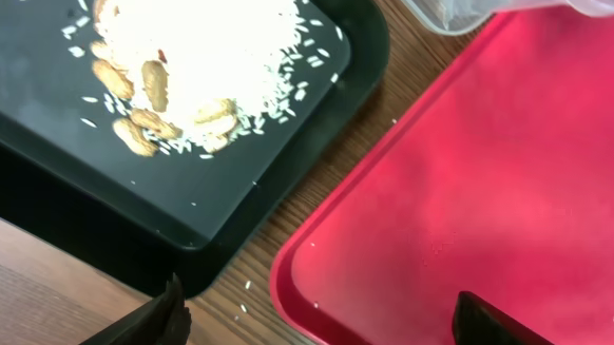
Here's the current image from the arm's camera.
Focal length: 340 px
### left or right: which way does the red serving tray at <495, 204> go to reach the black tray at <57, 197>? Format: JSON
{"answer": "left"}

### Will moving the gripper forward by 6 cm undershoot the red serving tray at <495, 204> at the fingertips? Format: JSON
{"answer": true}

